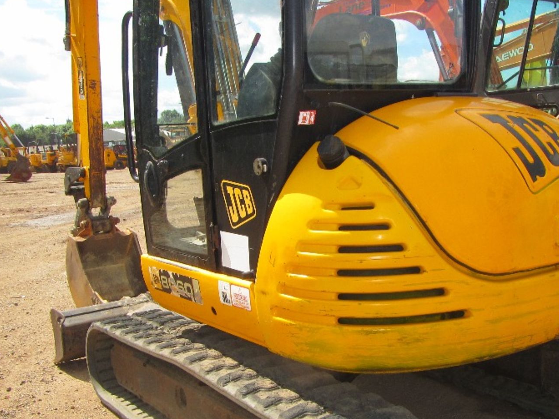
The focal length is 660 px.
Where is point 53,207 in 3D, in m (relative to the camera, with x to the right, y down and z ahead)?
(-5.70, -0.03, 17.14)

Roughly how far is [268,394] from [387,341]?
0.61 metres

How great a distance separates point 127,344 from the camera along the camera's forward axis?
3.85 m

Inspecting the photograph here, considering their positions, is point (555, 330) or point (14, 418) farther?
point (14, 418)

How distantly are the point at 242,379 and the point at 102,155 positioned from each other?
12.1 ft

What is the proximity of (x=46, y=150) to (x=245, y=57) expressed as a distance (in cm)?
3869

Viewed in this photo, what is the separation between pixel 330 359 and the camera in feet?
8.21

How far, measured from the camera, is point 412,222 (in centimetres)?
237

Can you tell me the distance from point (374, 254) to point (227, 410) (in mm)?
1271

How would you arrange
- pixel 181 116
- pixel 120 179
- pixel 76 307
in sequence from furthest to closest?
pixel 120 179 → pixel 76 307 → pixel 181 116

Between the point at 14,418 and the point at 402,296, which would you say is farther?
the point at 14,418

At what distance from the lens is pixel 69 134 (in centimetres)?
4218

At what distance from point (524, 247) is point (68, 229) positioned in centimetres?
1137

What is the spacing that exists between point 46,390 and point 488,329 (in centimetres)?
330

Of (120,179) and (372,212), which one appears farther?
(120,179)

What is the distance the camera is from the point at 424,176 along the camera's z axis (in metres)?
2.42

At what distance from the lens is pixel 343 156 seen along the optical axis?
2.53 m

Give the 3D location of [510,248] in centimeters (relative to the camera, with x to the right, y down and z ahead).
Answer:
(87, 15, 245)

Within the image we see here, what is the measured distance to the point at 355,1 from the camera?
2.93m

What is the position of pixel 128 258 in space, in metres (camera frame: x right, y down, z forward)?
(-1.36, 0.44, 6.05)

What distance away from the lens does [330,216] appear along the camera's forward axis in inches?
95.2

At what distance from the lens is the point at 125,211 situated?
14840 millimetres

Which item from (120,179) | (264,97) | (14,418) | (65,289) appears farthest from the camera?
(120,179)
